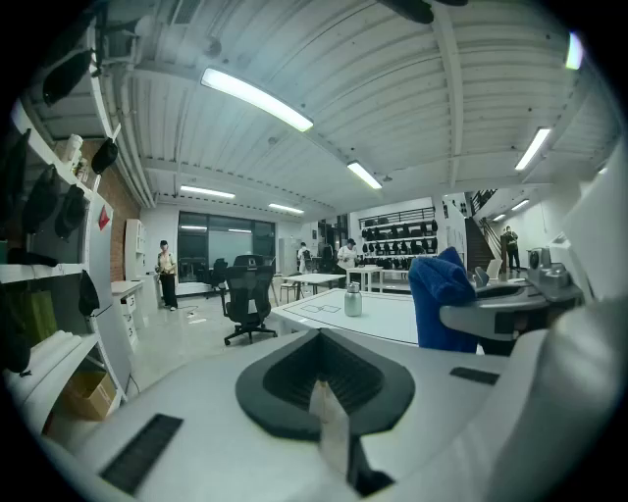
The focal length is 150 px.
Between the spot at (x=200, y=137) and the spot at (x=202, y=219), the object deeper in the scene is the spot at (x=202, y=219).
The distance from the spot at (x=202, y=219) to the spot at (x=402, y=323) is 5.2m.
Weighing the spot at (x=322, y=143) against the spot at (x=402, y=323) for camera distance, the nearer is the spot at (x=402, y=323).
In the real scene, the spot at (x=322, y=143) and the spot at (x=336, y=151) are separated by 0.3m, point to point.
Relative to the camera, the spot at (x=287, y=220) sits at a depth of 5.3m.
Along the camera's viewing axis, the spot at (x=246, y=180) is 3.0m out.
